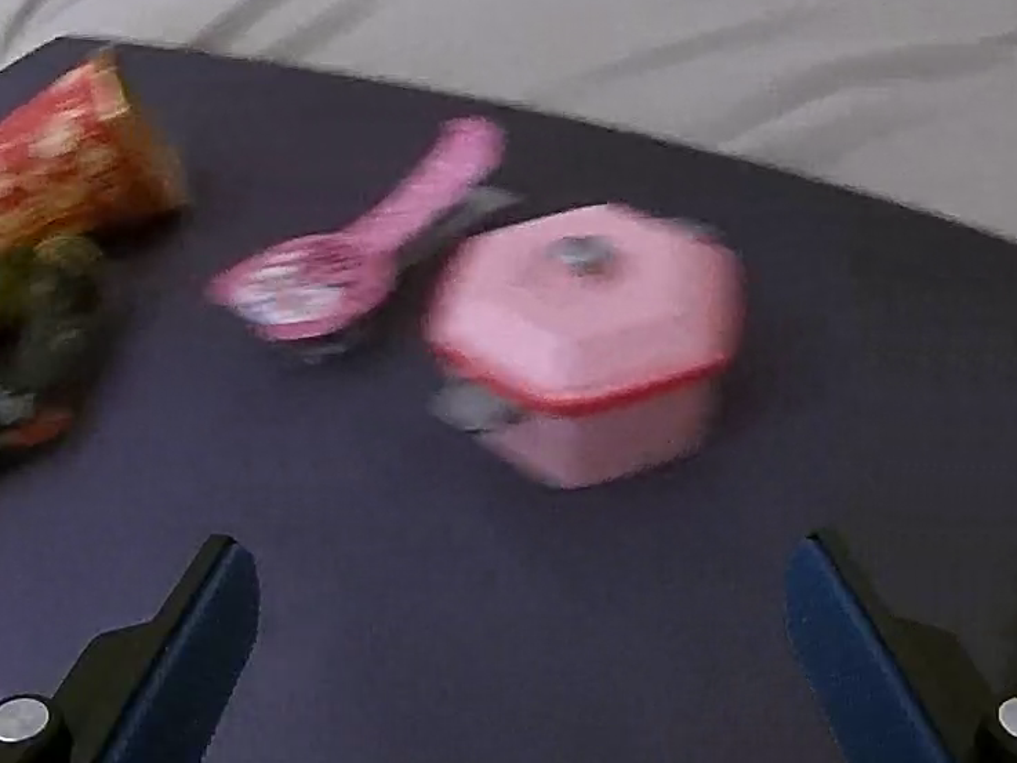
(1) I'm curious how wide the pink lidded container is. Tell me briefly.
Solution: The width of the pink lidded container is 6.8 centimetres.
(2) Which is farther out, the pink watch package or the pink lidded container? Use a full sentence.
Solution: Given the pink watch package and the pink lidded container, the farther one from the lens is the pink watch package.
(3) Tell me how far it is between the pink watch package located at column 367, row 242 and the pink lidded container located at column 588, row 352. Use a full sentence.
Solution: The pink watch package and the pink lidded container sit about 9.5 centimetres from each other.
